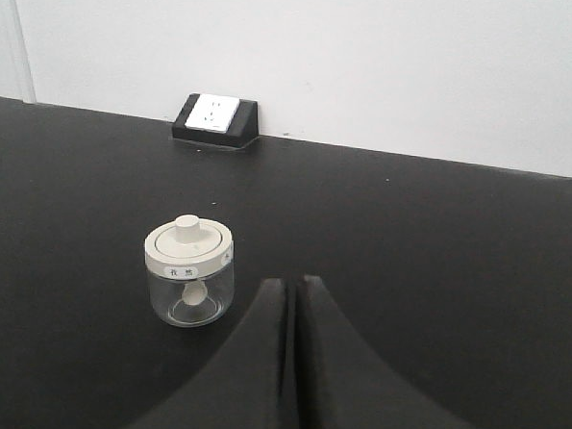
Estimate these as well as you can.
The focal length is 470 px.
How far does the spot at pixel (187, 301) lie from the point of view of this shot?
About 43.6cm from the camera.

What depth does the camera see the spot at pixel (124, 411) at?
About 38.0cm from the camera.

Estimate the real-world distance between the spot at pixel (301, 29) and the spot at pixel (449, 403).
Roughly 66.7cm.

